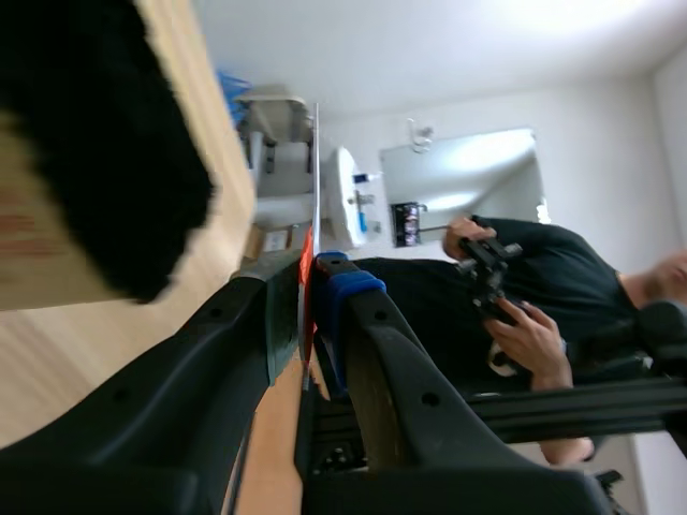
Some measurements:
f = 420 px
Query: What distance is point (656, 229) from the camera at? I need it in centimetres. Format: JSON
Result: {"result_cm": 239.7}
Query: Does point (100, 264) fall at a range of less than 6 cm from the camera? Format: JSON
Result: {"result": false}
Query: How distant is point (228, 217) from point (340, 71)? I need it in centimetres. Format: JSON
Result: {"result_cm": 182.0}
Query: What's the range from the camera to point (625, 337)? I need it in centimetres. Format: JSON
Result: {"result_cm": 78.9}
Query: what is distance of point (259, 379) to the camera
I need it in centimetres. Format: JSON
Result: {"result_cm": 9.8}
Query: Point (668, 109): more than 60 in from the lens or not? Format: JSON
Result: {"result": true}
